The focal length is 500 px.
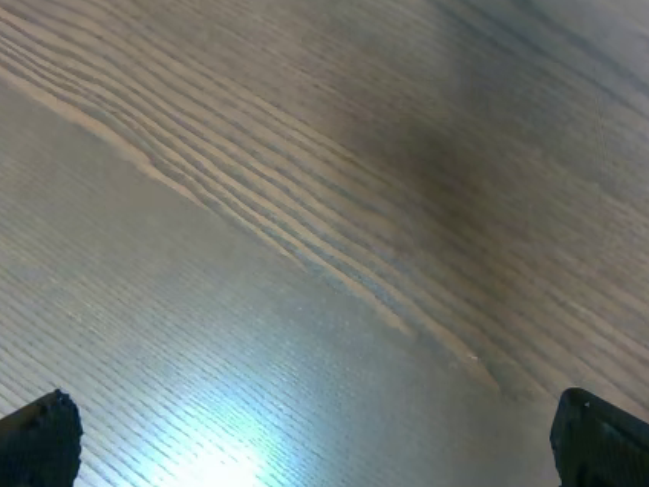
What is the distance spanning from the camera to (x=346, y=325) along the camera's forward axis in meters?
0.31

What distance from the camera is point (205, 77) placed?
32.6cm

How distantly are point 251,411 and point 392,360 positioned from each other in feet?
0.30

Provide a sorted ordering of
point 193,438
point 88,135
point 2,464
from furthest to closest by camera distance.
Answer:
point 88,135
point 193,438
point 2,464

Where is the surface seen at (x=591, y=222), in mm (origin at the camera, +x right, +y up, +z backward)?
(167, 13, -316)

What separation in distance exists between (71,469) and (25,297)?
0.26 meters

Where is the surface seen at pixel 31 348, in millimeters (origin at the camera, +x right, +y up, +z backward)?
(-186, -66, -305)

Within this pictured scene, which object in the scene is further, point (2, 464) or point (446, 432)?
point (446, 432)

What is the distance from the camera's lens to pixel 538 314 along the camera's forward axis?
0.31 meters

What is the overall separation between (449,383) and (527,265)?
8.7 cm

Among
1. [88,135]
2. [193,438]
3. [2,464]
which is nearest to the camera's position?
[2,464]

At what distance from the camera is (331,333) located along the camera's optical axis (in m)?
0.31

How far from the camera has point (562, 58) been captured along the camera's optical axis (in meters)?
0.33

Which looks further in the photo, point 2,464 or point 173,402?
point 173,402

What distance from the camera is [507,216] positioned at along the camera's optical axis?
0.32m

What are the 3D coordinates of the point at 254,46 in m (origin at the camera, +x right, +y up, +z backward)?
(-0.047, 0.131, -0.329)

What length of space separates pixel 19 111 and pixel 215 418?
241 millimetres

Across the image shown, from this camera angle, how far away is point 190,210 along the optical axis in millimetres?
316

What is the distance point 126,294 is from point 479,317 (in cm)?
22.1

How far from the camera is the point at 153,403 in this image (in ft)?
0.99

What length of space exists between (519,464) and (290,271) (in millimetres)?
179

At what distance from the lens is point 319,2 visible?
0.33 metres

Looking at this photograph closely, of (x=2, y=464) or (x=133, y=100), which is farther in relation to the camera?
(x=133, y=100)
